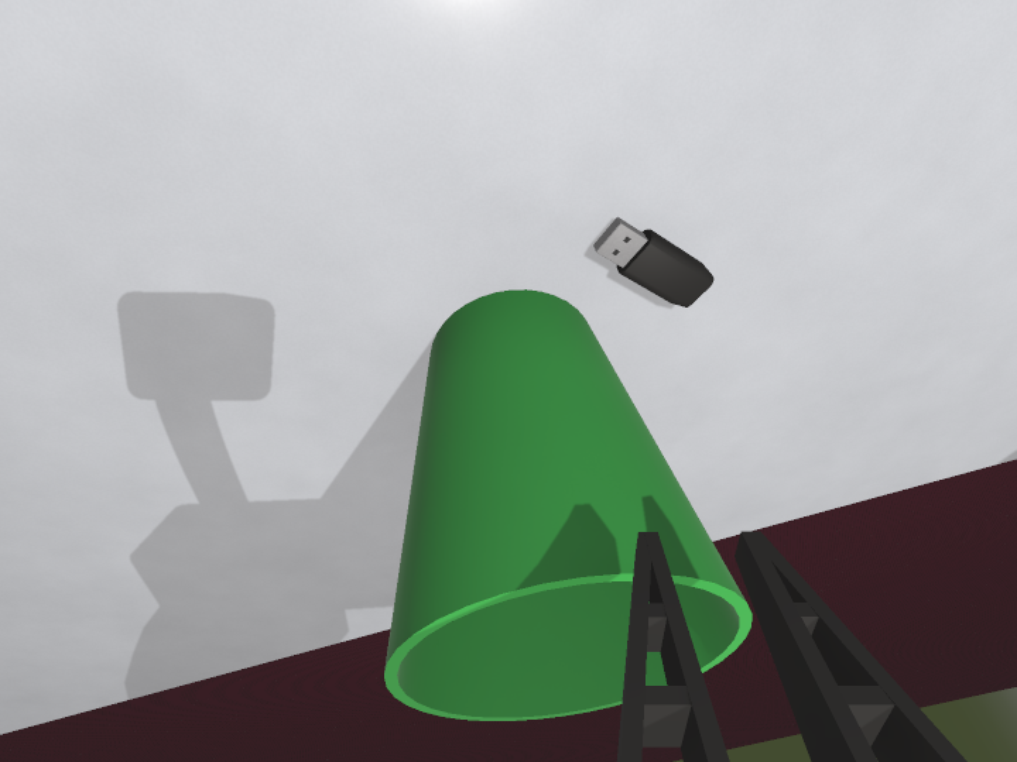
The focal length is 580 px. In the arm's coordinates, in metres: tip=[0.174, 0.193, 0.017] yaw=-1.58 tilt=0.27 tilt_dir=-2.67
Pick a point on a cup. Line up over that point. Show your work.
Cup: pixel (536, 518)
Spot straight below the gripper: (572, 225)
Gap right in the image ~ -0.027 m
Gap up in the image ~ -0.011 m
Image right, in the arm's axes = (cos(yaw), sin(yaw)) = (cos(-1.58), sin(-1.58)) = (-0.009, -1.000)
Image up, in the arm's axes = (-sin(yaw), cos(yaw)) = (1.000, -0.009)
Move = gap right * image right + gap up * image up = -0.027 * (-0.009, -1.000) + (-0.011) * (1.000, -0.009) = (-0.011, 0.027) m
New position = tip + move = (0.174, 0.193) + (-0.011, 0.027) = (0.163, 0.220) m
Distance to move = sqrt((-0.011)**2 + 0.027**2) = 0.029 m
Already lined up (within 0.02 m)? 0.029 >= 0.02, so no
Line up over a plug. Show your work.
Plug: pixel (654, 263)
Spot straight below the gripper: (572, 225)
Gap right in the image ~ 0.026 m
Gap up in the image ~ -0.011 m
Image right, in the arm's axes = (cos(yaw), sin(yaw)) = (cos(-1.58), sin(-1.58)) = (-0.009, -1.000)
Image up, in the arm's axes = (-sin(yaw), cos(yaw)) = (1.000, -0.009)
Move = gap right * image right + gap up * image up = 0.026 * (-0.009, -1.000) + (-0.011) * (1.000, -0.009) = (-0.011, -0.026) m
New position = tip + move = (0.174, 0.193) + (-0.011, -0.026) = (0.163, 0.167) m
Distance to move = sqrt((-0.011)**2 + (-0.026)**2) = 0.028 m
Already lined up (within 0.02 m)? 0.028 >= 0.02, so no
